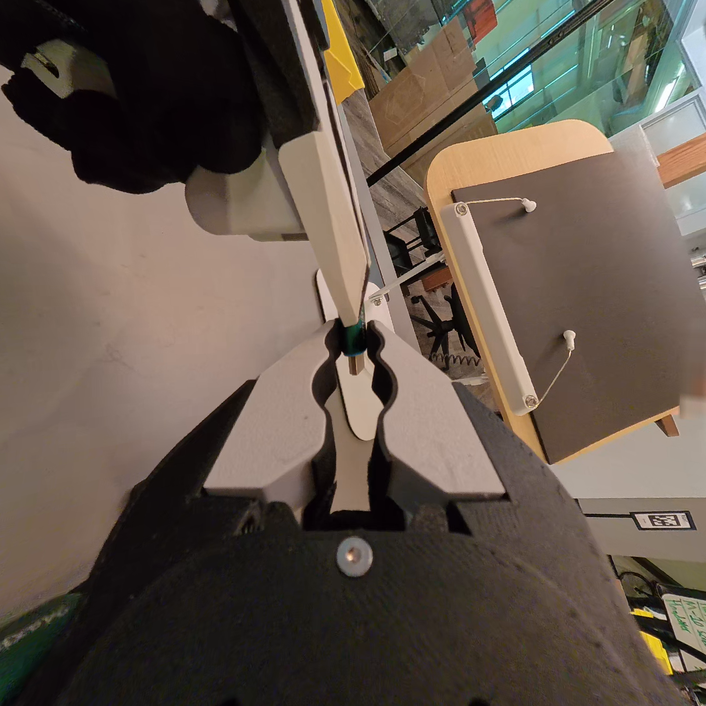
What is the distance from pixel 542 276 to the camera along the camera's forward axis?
0.305 metres

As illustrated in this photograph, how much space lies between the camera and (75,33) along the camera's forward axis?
0.300 ft

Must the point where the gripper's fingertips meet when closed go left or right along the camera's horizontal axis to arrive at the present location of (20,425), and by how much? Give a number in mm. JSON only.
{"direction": "left", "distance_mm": 165}

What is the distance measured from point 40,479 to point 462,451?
200 millimetres

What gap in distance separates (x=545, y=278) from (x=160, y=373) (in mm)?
359

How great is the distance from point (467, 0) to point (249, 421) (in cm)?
643.1

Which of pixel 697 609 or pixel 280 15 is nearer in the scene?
pixel 280 15

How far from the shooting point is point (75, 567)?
0.482ft

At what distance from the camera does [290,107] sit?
8.2cm

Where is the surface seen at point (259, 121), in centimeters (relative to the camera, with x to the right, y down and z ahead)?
(-2.9, -7.1, 9.1)

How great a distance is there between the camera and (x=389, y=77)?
371.7 cm

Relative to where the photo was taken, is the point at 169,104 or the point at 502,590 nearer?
the point at 502,590

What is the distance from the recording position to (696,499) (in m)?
3.988

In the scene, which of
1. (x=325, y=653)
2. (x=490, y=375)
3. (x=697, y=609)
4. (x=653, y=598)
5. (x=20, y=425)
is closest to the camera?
(x=325, y=653)

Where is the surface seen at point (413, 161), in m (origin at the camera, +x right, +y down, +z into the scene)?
(0.679, -2.149, 3.326)

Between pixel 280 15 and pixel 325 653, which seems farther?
pixel 280 15

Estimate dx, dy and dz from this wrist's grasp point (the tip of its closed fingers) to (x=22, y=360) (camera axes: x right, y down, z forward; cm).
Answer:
(-17.2, 1.9, 0.2)

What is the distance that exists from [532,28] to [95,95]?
5.935 meters

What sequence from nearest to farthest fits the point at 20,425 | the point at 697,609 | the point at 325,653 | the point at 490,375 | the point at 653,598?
the point at 325,653 → the point at 20,425 → the point at 490,375 → the point at 697,609 → the point at 653,598

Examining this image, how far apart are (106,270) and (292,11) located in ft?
0.629

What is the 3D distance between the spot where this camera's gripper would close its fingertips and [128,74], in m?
0.113

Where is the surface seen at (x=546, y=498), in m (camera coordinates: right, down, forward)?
(0.041, 0.031, 0.062)

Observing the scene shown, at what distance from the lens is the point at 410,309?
2.390m

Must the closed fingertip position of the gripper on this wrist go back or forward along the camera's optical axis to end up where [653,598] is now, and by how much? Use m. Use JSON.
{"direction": "forward", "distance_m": 1.831}

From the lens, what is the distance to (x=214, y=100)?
0.085 meters

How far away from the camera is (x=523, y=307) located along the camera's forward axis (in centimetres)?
29.7

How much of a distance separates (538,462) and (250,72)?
128mm
